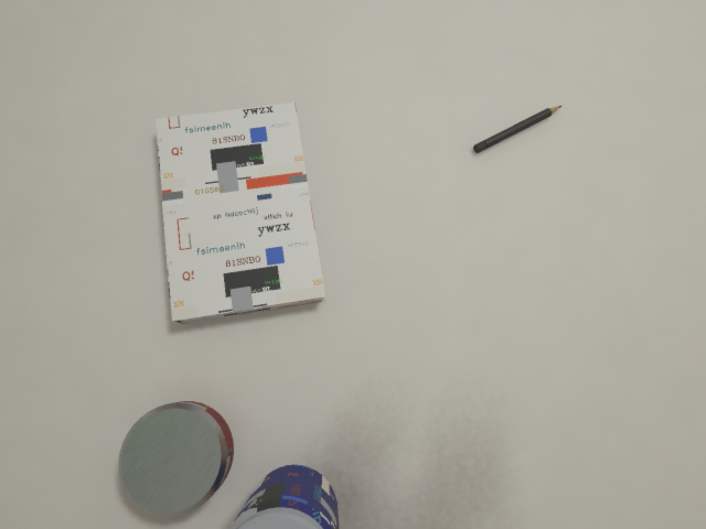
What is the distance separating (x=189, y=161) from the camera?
1.416 feet

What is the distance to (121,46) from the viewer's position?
0.484m

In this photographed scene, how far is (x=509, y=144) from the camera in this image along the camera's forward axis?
18.90 inches

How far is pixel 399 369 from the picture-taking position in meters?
0.419

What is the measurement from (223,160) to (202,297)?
0.132 metres

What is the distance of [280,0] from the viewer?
0.508m

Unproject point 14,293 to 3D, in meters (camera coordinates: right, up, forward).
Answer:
(-0.310, -0.027, 0.418)

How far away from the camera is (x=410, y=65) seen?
49.7cm

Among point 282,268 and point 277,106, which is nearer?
point 282,268

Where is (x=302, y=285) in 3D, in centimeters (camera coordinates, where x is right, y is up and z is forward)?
(-4.5, -1.9, 40.9)

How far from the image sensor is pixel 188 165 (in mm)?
430

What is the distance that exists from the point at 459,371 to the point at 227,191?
27.3 centimetres

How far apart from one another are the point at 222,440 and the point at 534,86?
47.2 centimetres

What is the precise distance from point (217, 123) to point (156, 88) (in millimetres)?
93

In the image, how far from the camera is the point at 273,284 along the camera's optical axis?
40.8 centimetres

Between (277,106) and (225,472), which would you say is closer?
(225,472)
